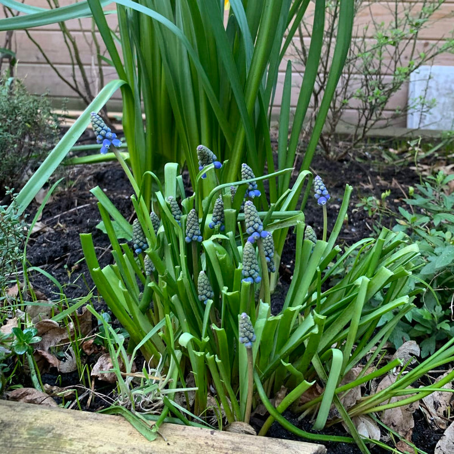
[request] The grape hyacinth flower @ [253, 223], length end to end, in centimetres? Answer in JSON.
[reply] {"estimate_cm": 3.9}
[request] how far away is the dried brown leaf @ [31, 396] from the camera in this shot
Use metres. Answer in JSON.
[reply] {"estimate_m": 0.824}
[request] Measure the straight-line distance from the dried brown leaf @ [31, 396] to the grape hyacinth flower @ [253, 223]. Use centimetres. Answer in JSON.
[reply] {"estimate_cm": 34.6}
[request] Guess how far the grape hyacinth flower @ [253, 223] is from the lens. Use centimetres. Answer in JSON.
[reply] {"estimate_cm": 69.4}
